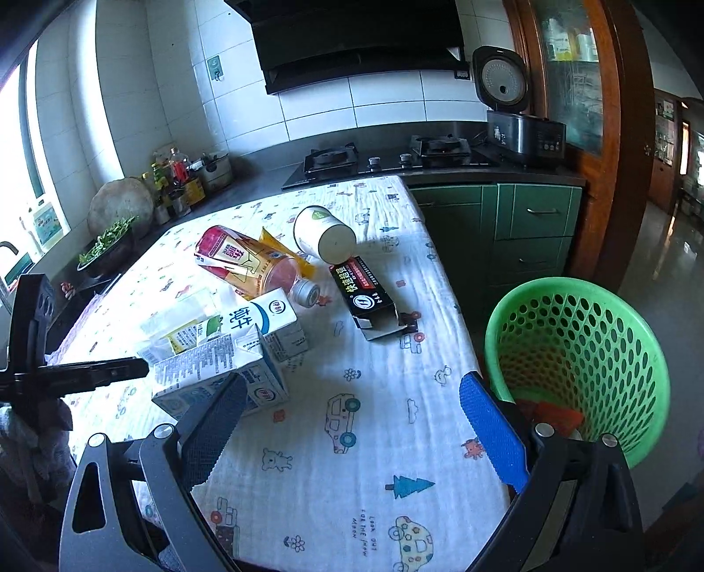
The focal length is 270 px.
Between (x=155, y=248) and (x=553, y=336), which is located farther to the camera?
(x=155, y=248)

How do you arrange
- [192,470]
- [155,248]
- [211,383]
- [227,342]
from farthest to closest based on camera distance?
[155,248], [227,342], [211,383], [192,470]

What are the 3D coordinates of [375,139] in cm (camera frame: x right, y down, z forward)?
(11.3, -73.3, 108.1)

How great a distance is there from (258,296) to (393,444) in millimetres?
207

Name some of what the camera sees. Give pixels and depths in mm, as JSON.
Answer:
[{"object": "green basket", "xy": [577, 361], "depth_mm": 315}, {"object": "white cup", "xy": [326, 236], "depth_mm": 313}, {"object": "black box", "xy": [368, 295], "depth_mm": 282}]

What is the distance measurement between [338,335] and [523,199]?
2.703 ft

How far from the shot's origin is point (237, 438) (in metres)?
0.198

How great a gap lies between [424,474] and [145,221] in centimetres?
114.8

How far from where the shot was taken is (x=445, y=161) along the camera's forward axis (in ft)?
2.637

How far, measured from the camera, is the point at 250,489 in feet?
0.526

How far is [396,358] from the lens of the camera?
23.8cm

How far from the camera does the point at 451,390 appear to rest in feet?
0.663

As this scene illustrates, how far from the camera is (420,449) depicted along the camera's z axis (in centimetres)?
17.1

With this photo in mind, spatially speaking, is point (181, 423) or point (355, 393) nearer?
point (181, 423)

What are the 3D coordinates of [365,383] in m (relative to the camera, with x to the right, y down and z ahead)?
(0.013, 0.072, 0.225)

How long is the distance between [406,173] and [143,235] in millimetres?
1007

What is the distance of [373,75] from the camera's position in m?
0.887

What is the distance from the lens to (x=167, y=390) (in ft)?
0.540
